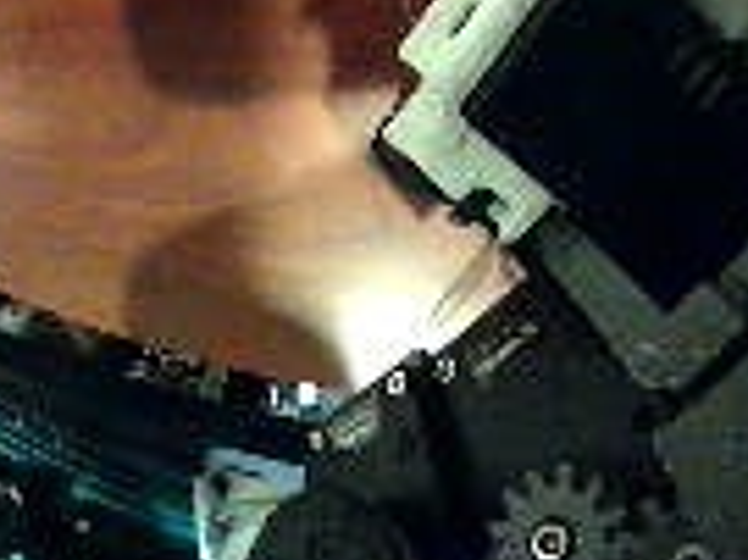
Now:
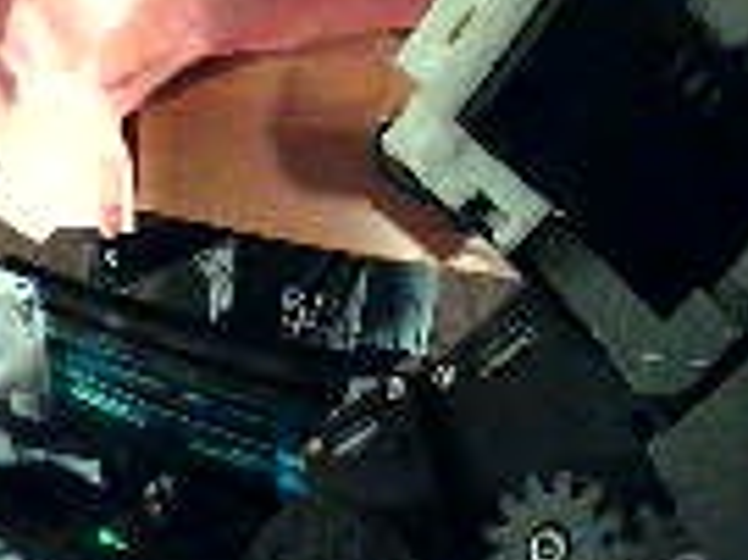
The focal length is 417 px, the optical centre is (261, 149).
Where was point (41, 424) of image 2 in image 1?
out of view
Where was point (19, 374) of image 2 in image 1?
out of view
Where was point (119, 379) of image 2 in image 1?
out of view
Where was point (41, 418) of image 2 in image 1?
out of view
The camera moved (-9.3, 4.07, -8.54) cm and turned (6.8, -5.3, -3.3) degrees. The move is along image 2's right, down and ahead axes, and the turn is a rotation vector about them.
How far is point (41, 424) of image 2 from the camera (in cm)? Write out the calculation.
In image 1: out of view, so can't triangulate
Depth by eye ≈ 42.6 cm
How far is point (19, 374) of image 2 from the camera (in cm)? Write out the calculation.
In image 1: out of view, so can't triangulate
Depth by eye ≈ 40.1 cm
